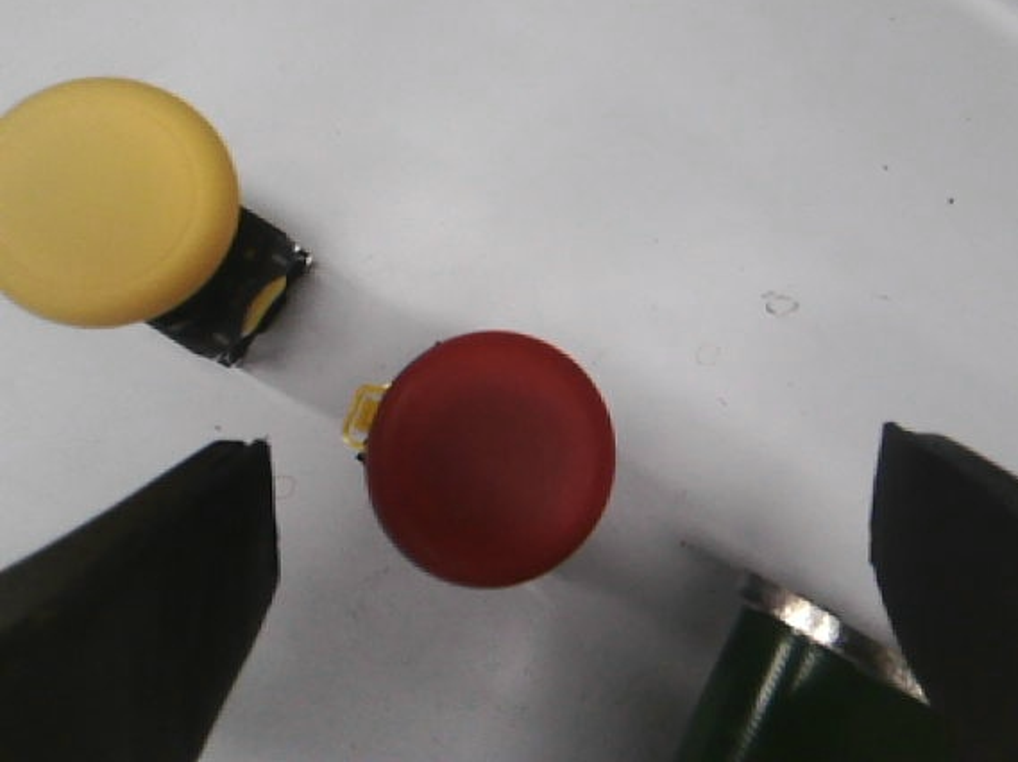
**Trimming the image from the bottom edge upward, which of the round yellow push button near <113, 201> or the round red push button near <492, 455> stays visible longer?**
the round yellow push button

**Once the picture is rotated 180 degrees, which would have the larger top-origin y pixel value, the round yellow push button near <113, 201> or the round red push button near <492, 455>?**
the round yellow push button

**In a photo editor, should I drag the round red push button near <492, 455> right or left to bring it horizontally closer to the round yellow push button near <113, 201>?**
left

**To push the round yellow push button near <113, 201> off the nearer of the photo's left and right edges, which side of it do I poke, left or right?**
right

